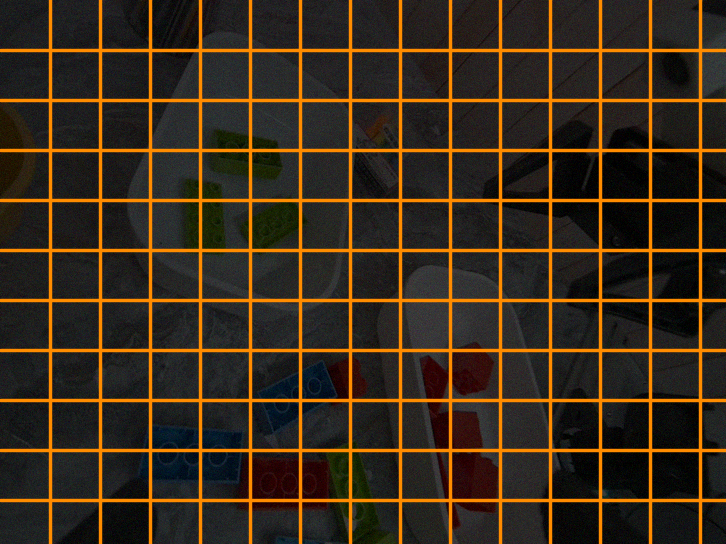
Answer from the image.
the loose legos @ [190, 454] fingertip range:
216 mm
